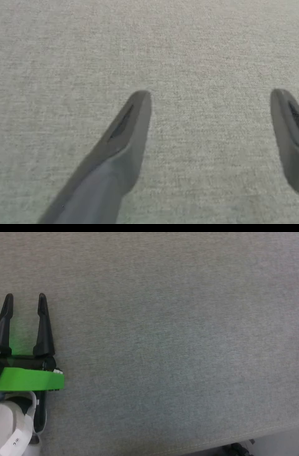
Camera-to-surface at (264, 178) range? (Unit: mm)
approximately 121 mm
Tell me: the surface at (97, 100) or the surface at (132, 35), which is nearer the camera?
the surface at (97, 100)
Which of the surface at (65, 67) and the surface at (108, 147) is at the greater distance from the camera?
the surface at (65, 67)
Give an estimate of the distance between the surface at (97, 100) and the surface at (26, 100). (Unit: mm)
approximately 30 mm
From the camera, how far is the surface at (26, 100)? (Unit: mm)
approximately 146 mm
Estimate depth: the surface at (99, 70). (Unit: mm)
approximately 163 mm
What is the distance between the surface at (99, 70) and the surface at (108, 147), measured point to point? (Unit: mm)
approximately 81 mm
